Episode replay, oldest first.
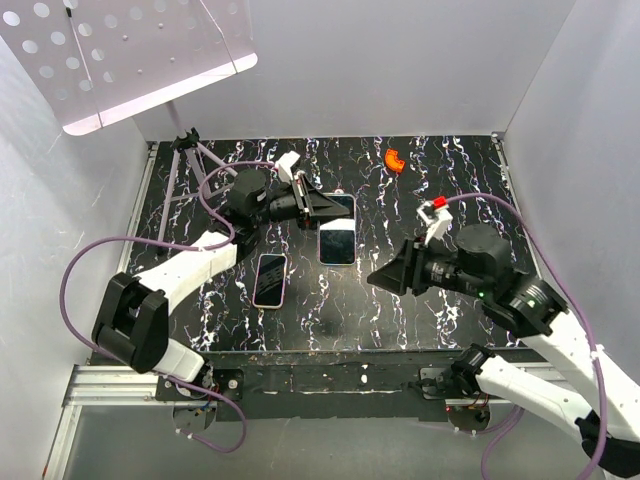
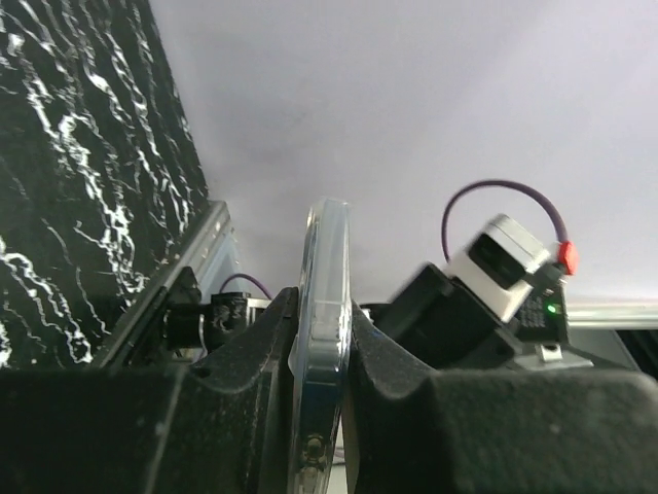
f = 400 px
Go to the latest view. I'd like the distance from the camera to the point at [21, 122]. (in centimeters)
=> 34.6
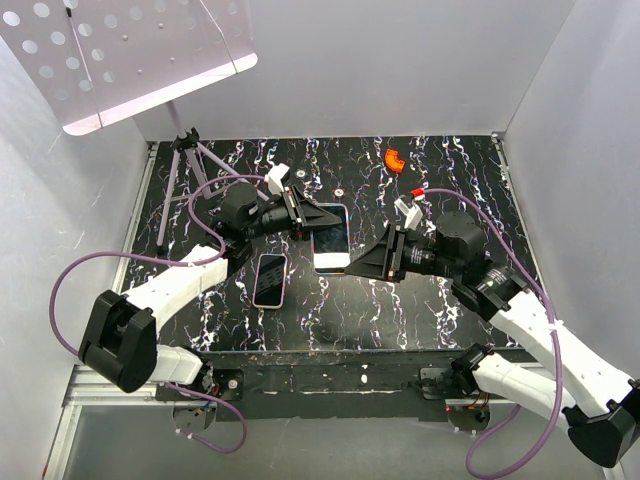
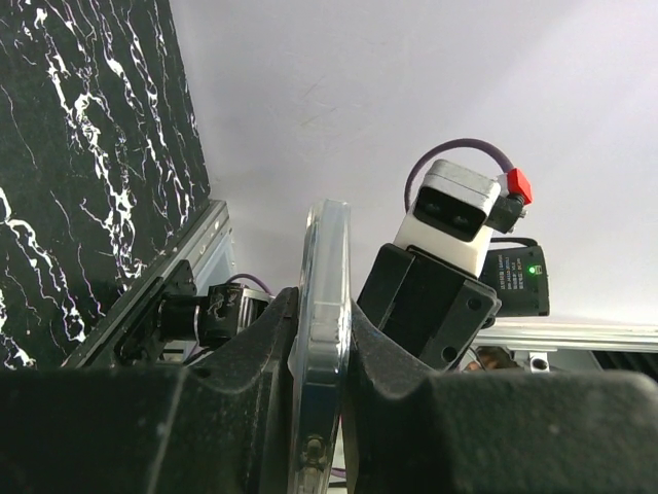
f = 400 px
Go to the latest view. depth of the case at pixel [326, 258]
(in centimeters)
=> 10.6
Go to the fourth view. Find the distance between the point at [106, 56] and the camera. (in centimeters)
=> 43.8
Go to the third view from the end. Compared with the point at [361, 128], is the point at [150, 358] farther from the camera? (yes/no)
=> No.
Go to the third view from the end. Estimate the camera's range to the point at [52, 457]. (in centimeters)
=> 3.0
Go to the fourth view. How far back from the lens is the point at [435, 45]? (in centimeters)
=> 56.7
